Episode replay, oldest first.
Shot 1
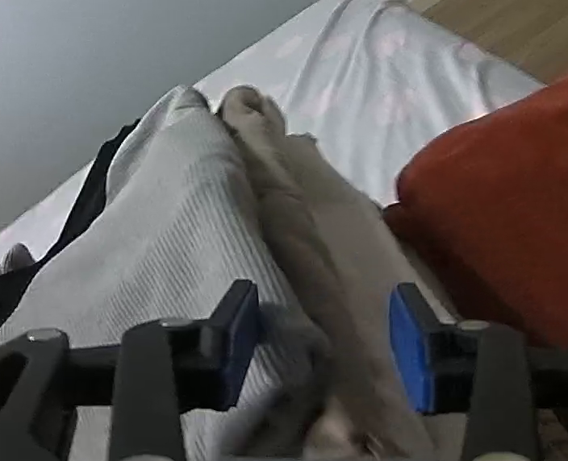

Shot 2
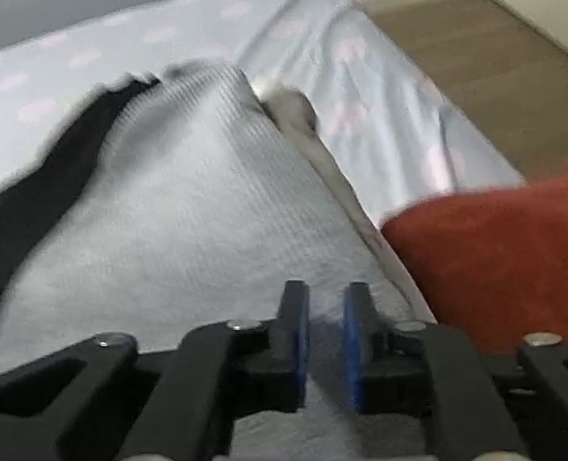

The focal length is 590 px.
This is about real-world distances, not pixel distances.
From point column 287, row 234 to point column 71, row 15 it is 1.90 m.
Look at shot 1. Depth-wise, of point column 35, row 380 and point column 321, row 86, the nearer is point column 35, row 380.
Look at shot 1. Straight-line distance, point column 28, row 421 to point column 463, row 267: 0.30 m.
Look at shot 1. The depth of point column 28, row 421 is 0.07 m.
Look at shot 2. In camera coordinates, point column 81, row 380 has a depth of 0.08 m.
